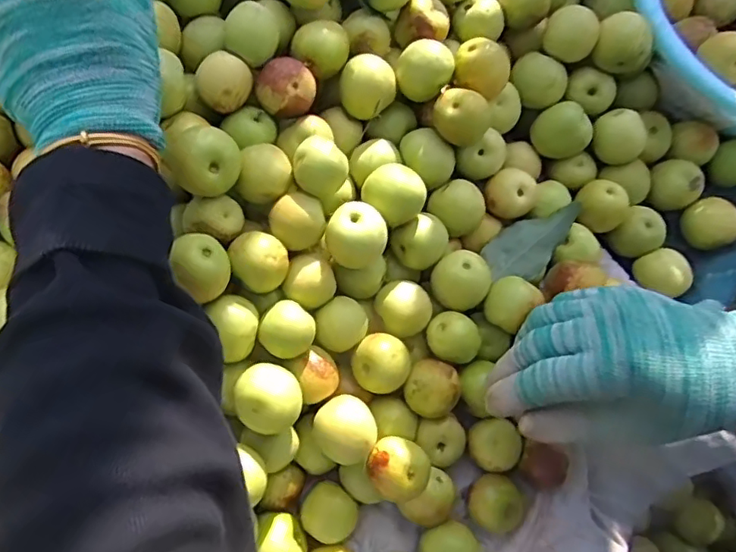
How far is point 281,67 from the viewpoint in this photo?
1.129 feet

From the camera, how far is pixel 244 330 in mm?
328

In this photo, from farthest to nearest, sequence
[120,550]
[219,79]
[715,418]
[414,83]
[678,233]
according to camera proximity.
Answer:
[678,233], [414,83], [219,79], [715,418], [120,550]

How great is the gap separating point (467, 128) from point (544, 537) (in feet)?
0.881

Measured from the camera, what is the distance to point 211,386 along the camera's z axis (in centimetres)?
24.1

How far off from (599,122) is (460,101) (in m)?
0.123

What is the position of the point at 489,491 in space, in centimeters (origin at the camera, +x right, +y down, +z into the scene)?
(7.7, 13.8, 37.4)

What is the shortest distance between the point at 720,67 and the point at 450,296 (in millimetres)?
239

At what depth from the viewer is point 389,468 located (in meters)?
0.331

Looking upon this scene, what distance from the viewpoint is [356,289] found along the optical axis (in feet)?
1.229

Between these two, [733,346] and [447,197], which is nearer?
[733,346]

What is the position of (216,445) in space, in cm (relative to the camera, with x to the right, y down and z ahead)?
(-6.1, 6.8, 22.8)

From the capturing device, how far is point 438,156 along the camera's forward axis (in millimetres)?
382

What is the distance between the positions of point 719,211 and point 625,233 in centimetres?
7.2

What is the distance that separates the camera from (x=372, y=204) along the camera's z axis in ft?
1.166

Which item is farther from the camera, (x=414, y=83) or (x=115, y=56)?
(x=414, y=83)

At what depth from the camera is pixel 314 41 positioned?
357 millimetres

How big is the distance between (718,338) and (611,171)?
175 mm

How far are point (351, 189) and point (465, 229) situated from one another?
81mm

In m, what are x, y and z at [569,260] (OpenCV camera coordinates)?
(0.133, -0.010, 0.393)

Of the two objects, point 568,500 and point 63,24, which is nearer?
point 63,24

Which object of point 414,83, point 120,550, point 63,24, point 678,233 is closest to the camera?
point 120,550

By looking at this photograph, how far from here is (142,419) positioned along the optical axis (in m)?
0.198
